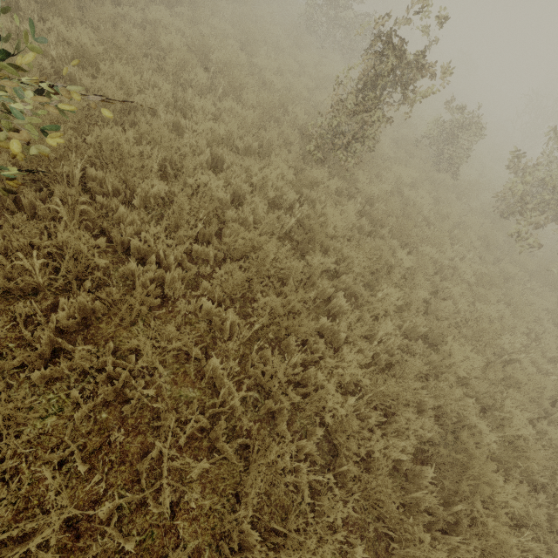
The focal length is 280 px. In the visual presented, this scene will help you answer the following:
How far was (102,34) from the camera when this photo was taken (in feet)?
18.0

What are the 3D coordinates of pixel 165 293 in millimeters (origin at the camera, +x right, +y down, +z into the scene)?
(-1428, 181, 3502)

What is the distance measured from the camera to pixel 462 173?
10859mm

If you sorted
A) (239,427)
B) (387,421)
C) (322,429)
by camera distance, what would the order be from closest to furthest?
(239,427), (322,429), (387,421)

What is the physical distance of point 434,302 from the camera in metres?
5.45

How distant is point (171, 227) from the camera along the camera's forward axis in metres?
4.01

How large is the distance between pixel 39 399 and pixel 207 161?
424 centimetres

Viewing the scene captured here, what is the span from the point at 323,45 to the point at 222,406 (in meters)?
16.0

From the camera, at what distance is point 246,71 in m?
7.79

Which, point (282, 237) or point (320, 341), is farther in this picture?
point (282, 237)

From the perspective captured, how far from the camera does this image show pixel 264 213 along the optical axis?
4832mm

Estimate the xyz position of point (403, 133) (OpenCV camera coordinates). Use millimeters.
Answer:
(4690, -5480, 10531)

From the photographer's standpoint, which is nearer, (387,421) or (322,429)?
(322,429)

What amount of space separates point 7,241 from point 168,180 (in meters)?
2.25

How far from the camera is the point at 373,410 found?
3.50 meters

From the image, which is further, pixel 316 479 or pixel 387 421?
pixel 387 421

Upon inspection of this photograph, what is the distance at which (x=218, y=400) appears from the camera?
2816 millimetres

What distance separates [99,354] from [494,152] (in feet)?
68.7

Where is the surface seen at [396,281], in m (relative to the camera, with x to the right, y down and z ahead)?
(2.09, 0.04, 4.96)

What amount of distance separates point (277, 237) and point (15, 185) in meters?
3.43

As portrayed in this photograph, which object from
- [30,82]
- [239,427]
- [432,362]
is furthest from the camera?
[432,362]

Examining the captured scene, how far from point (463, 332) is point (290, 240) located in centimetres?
372
